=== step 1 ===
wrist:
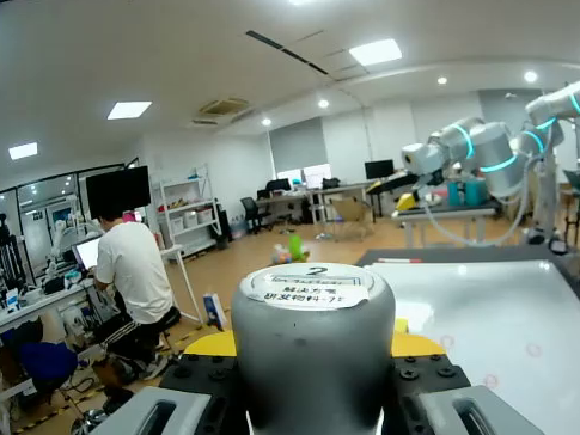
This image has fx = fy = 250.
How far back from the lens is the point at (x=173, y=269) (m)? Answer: 4.07m.
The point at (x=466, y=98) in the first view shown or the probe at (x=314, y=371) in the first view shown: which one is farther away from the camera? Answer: The point at (x=466, y=98) in the first view shown.
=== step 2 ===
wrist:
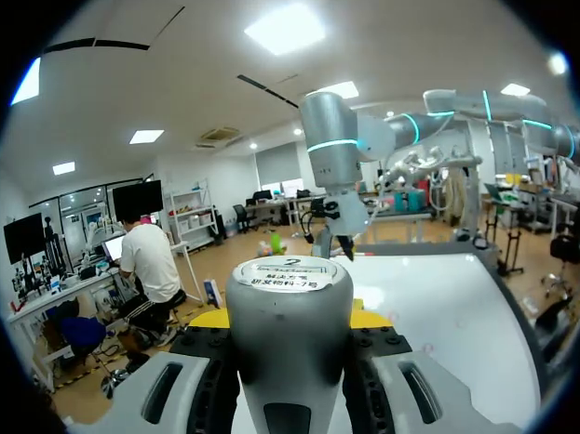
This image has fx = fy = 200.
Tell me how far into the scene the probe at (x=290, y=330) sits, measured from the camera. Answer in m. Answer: 0.06m.
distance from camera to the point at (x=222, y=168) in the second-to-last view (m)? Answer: 5.41m.
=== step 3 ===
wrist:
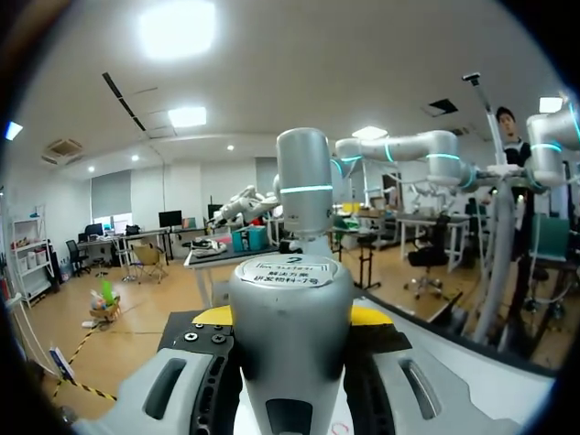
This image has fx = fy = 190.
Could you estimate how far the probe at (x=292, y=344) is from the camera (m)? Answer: 0.06m.
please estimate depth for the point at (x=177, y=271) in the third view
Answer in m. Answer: 3.26m.
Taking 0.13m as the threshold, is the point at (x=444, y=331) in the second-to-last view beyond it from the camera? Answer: Yes.
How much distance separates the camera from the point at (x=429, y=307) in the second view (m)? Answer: 0.33m.
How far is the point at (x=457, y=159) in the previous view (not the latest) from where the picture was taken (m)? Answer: 1.34m.
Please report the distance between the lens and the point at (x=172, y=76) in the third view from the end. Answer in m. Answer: 2.54m.
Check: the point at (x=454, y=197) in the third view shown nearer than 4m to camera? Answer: Yes.
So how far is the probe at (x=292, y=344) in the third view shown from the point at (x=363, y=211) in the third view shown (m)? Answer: 4.54m.
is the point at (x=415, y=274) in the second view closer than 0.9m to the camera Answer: Yes.
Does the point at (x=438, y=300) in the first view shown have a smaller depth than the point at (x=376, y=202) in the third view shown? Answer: Yes.
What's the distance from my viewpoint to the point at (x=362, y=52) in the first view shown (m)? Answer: 2.63m.
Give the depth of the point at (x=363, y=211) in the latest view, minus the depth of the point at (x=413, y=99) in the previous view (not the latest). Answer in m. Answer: 1.43m.
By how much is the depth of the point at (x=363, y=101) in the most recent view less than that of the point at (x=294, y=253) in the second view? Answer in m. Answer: 0.75m.
